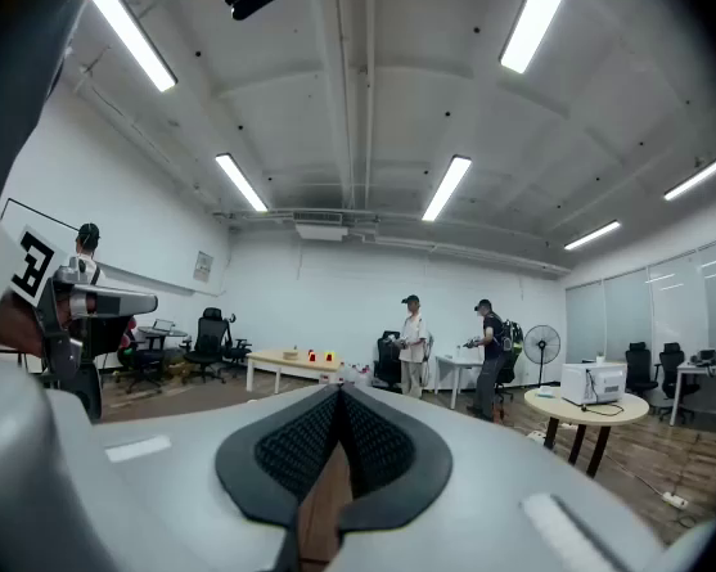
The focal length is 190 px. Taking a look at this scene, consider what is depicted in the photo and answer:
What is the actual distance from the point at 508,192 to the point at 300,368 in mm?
4473

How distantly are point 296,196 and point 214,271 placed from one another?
2.48 metres

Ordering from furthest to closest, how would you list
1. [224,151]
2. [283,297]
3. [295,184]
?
1. [283,297]
2. [295,184]
3. [224,151]

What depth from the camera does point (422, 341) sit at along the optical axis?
2.68 meters

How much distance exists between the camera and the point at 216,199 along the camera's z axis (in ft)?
10.06

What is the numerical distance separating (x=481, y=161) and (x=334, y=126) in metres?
2.25

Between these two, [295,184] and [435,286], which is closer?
[295,184]

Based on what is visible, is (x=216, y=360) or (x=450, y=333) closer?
(x=216, y=360)

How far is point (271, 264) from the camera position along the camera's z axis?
13.271ft

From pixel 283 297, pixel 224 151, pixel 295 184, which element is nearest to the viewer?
pixel 224 151

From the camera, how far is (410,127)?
2.16 metres

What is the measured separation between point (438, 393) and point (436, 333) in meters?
1.21

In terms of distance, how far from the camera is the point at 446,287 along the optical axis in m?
3.95

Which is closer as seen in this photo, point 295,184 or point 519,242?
point 295,184

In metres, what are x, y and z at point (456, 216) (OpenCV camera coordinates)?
(2.231, -1.559, 4.036)

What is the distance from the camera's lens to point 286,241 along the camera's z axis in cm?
415.5

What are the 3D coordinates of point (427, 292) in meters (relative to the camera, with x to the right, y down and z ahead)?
(1.437, 0.127, 3.923)

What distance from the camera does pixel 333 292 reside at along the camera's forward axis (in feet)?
12.85

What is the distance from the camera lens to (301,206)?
3.77 metres

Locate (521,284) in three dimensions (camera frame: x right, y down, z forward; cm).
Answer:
(392.7, -5.8, 396.1)

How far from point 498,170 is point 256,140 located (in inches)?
146.82

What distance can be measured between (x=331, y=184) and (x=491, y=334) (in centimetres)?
331.7

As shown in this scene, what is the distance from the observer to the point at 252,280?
3969mm
